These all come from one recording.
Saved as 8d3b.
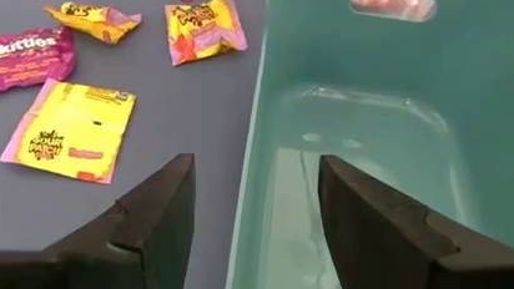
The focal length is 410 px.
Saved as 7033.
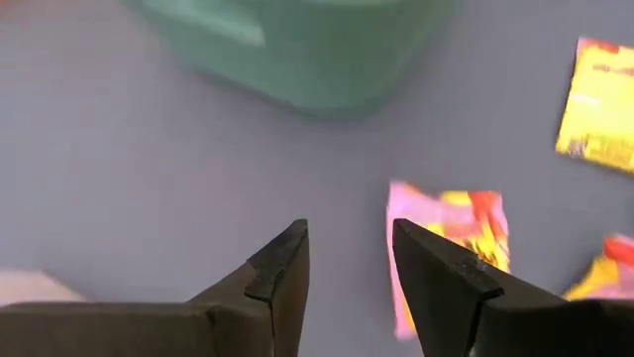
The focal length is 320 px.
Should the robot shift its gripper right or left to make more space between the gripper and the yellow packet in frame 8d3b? Right
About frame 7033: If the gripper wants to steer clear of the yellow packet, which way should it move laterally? Left
